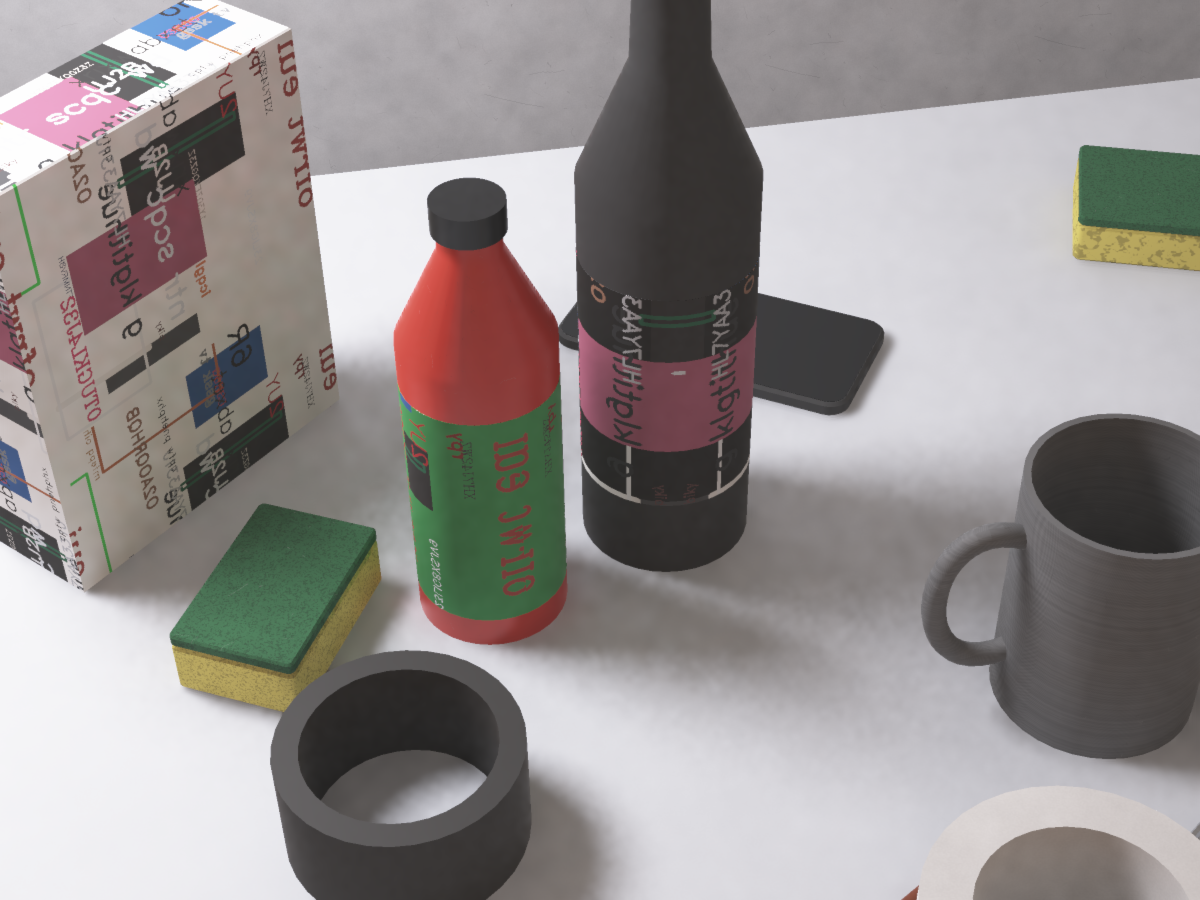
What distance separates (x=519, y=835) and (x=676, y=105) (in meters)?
0.28

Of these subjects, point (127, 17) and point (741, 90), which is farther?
point (741, 90)

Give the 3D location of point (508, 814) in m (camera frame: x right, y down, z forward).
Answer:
(-0.034, 0.135, 0.714)

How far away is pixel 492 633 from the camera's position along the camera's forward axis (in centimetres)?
82.5

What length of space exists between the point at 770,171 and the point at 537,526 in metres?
0.39

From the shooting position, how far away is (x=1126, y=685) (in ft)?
2.45

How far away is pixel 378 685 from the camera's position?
29.80 inches

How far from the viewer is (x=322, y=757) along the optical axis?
75.6 cm

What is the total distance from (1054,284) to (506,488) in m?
0.39

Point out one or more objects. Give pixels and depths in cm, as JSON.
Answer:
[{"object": "sponge", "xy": [276, 607], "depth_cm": 80.3}]

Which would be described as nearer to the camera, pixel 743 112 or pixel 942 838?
pixel 942 838

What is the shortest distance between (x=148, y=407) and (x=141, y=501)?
0.155ft

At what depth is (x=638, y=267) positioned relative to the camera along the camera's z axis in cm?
75.6

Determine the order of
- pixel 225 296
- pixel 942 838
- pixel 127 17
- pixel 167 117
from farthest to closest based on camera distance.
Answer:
pixel 127 17 → pixel 225 296 → pixel 167 117 → pixel 942 838

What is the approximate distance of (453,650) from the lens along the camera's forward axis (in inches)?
32.56

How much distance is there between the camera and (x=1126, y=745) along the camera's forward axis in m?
0.77

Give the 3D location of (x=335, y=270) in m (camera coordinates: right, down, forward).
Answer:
(-0.144, -0.097, 1.043)

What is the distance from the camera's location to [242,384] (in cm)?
89.0
